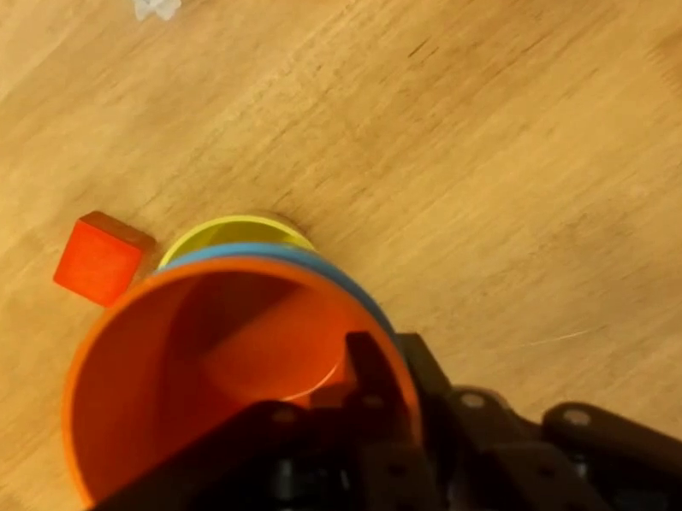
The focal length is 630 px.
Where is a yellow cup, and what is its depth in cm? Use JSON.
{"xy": [249, 227], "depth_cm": 28.6}
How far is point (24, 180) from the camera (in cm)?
33.6
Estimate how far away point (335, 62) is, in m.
0.308
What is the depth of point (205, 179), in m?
0.329
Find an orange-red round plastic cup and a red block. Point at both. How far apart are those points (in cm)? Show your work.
Orange-red round plastic cup: pixel (218, 338), depth ≈ 22.4 cm
Red block: pixel (108, 246), depth ≈ 31.3 cm
Gap across the image ≈ 7.4 cm
Depth gap = 31.3 - 22.4 = 8.9 cm
Distance = sqrt(gap across the image^2 + depth gap^2) = sqrt(7.4^2 + 8.9^2) = 11.6 cm
